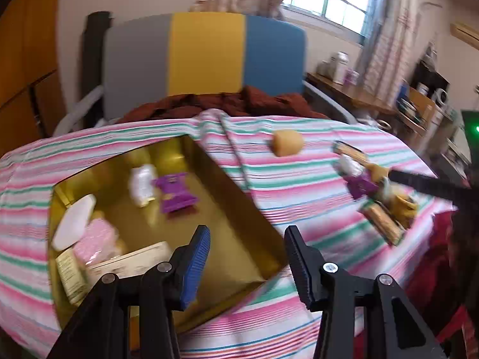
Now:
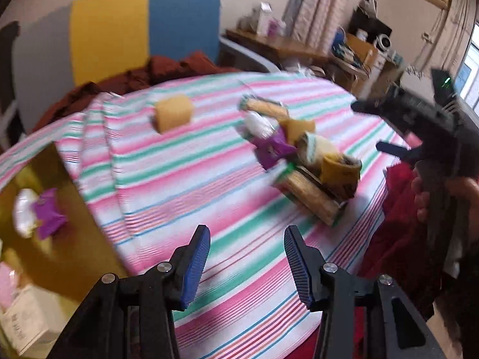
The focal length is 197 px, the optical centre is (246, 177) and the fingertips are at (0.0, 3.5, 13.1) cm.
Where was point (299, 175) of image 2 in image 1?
[377, 206]
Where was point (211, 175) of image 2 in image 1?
[320, 195]
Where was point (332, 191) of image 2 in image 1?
[398, 222]
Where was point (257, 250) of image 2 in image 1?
[346, 253]
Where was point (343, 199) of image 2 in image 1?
[404, 228]
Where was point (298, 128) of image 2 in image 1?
[379, 172]
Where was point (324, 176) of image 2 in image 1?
[393, 210]
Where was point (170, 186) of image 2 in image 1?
[291, 197]
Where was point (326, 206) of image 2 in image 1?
[393, 231]
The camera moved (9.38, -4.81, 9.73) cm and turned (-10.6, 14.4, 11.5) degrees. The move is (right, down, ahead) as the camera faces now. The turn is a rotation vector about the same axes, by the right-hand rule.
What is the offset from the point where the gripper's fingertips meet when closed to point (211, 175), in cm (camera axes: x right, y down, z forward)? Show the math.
Same point in image 1: (320, 195)
Lens distortion: too large to triangulate
Depth by eye ≈ 27.6 cm
Right of the camera = (x - centre x) · depth / focal length = (211 - 246) · 27.6 / 197 = -4.9 cm
Down from the camera = (y - centre y) · depth / focal length = (175 - 177) · 27.6 / 197 = -0.3 cm
Offset = (right, down, depth) - fingertips = (-4.9, -0.3, 27.6) - (0.0, 3.5, 13.1) = (-4.9, -3.8, 14.5) cm
Between the fingers? no
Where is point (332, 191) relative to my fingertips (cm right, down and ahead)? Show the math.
Same point in image 1: (398, 222)
Lens distortion: too large to triangulate
Depth by eye ≈ 26.4 cm
Right of the camera ≈ 12.4 cm
Down from the camera ≈ 2.1 cm
Offset = (right, down, depth) - fingertips = (12.4, 2.1, 26.4) - (0.0, 3.5, 13.1) = (12.4, -1.4, 13.3) cm
Between the fingers? no
